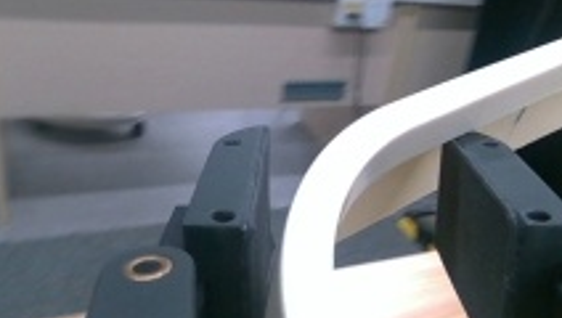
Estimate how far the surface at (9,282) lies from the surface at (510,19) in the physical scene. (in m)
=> About 1.40 metres apart.
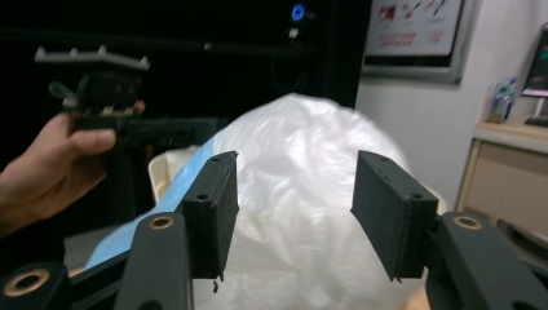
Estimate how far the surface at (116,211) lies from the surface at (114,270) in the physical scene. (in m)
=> About 0.25 metres apart.
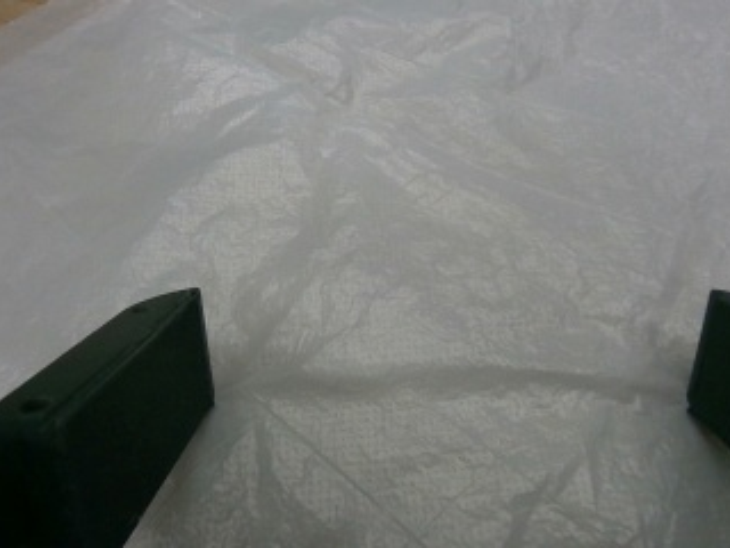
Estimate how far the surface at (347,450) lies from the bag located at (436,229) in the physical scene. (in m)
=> About 0.05 metres apart.
